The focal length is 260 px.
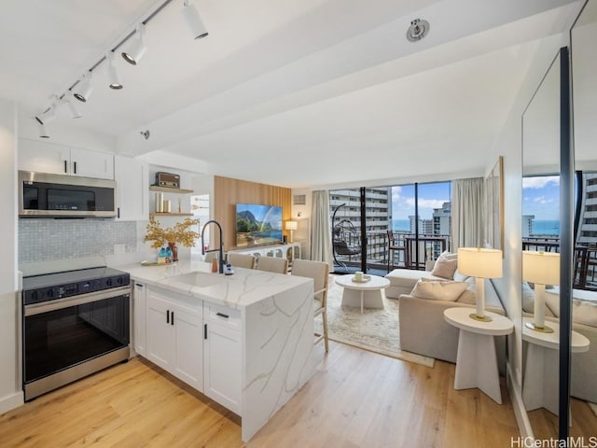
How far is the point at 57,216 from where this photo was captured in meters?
2.29

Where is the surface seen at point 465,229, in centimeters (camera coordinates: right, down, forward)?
(350, 11, 539)

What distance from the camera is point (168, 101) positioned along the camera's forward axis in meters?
2.05

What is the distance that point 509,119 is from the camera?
7.39 ft

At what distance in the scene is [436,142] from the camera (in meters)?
3.29

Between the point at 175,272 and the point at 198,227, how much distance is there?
3.17 meters

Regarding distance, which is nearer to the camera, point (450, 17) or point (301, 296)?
point (450, 17)

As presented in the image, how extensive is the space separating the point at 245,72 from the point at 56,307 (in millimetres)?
2313

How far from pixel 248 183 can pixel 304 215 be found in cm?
206

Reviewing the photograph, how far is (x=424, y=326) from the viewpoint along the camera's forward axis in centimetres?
262

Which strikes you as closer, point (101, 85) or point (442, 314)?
point (101, 85)

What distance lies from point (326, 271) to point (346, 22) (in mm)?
2097

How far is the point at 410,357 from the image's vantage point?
103 inches

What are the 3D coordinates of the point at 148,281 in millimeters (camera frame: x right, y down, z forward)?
(-1335, 512, 2283)

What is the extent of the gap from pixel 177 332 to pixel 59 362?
1018 mm

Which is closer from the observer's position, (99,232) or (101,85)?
(101,85)

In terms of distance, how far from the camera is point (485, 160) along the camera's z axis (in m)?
4.29

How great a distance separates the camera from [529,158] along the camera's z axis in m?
1.55

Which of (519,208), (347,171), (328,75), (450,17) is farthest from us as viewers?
(347,171)

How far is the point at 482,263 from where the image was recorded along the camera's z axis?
6.82 feet

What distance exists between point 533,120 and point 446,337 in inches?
79.3

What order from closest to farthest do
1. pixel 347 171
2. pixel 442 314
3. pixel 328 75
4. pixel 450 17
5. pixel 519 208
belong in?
pixel 450 17 → pixel 328 75 → pixel 519 208 → pixel 442 314 → pixel 347 171

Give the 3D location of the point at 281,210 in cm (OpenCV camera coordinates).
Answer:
(-48, -38, 716)
